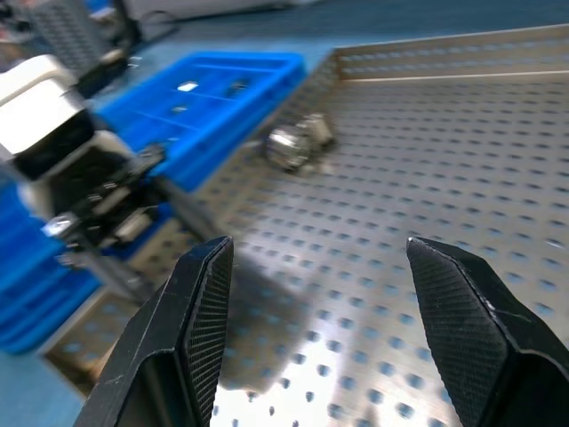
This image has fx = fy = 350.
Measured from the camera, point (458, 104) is 324 mm away.
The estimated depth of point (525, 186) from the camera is 237 mm.
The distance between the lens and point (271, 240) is 276 mm.
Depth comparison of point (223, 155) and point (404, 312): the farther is point (223, 155).
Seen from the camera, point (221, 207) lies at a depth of 313 mm.
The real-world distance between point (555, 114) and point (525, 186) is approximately 86 mm.
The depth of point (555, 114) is 274 mm.
